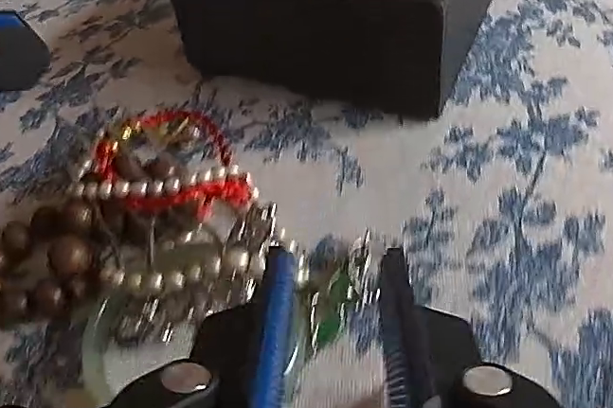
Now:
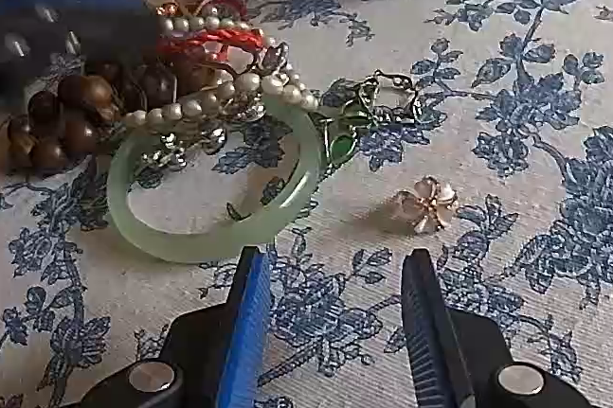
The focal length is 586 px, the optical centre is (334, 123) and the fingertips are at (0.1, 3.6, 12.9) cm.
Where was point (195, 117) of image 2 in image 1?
[178, 290]
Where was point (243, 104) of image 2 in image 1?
[226, 279]
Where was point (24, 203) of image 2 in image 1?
out of view
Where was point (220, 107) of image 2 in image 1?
[205, 283]
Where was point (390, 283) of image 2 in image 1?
out of view
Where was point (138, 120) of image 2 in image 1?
[116, 282]
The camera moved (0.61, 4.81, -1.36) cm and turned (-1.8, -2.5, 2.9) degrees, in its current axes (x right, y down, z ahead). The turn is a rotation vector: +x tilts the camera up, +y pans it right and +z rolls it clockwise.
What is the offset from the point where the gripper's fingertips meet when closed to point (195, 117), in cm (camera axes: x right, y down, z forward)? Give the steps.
In image 1: (178, 290)
Lens distortion: noticeable, but triangulation still works here
With the camera's turn undone = (178, 290) rotated by (1.8, 2.5, -2.9) degrees = (214, 276)
Disparity in y = 276 - 117 = 159 px
Pixels from centre = 276 - 123 = 153 px
Depth = (focal length * move down - pixels from centre * move ahead) / disparity = (586 * 4.81 - 153 * (-1.36)) / 159 = (2818.66 - (-208.08)) / 159 = 3026.74 / 159 = 19.0 cm
Right of the camera = (x - centre x) * depth / focal length = (195 - 334) * 19.0 / 586 = -4.5 cm
Down from the camera = (y - centre y) * depth / focal length = (117 - 123) * 19.0 / 586 = -0.2 cm
From the fingertips = (right, down, depth) - fingertips = (-4.5, -0.2, 19.0) - (0.1, 3.6, 12.9) = (-4.6, -3.8, 6.1) cm
Is that point where the fingertips would close? no
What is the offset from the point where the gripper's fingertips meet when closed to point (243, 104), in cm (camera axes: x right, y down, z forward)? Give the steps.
In image 1: (226, 279)
Lens distortion: small
With the camera's turn undone = (226, 279) rotated by (1.8, 2.5, -2.9) degrees = (260, 263)
Disparity in y = 263 - 104 = 159 px
Pixels from centre = 263 - 123 = 140 px
Depth = (focal length * move down - pixels from centre * move ahead) / disparity = (586 * 4.81 - 140 * (-1.36)) / 159 = (2818.66 - (-190.4)) / 159 = 3009.06 / 159 = 18.9 cm
Right of the camera = (x - centre x) * depth / focal length = (243 - 334) * 18.9 / 586 = -2.9 cm
Down from the camera = (y - centre y) * depth / focal length = (104 - 123) * 18.9 / 586 = -0.6 cm
From the fingertips = (right, down, depth) - fingertips = (-2.9, -0.6, 18.9) - (0.1, 3.6, 12.9) = (-3.0, -4.2, 6.0) cm
Is that point where the fingertips would close? no
